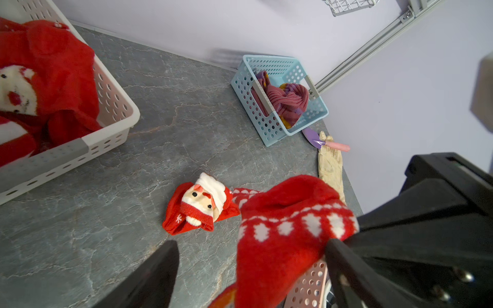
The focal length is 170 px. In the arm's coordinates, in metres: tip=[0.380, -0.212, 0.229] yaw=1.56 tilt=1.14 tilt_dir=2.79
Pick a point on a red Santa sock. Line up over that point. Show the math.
Red Santa sock: pixel (201, 204)
Spot straight below the gripper: (248, 249)
Gap right in the image ≈ 0.032 m, ignoring height (the point only appears left of the landing spot because of the viewpoint)
Gap up in the image ≈ 0.068 m
Image right, in the arm's axes = (cos(yaw), sin(yaw)) = (cos(1.56), sin(1.56)) = (0.011, 1.000)
Image up, in the arm's axes = (-sin(yaw), cos(yaw)) = (-1.000, 0.011)
Move = gap right × image right + gap up × image up = 0.032 × (0.011, 1.000) + 0.068 × (-1.000, 0.011) = (-0.068, 0.033) m
New position = tip + move = (0.380, -0.212) + (-0.068, 0.033) = (0.312, -0.179) m
Length of the move = √((-0.068)² + 0.033²) = 0.076 m
Lined up to begin with (within 0.02 m)? 0.076 ≥ 0.02, so no
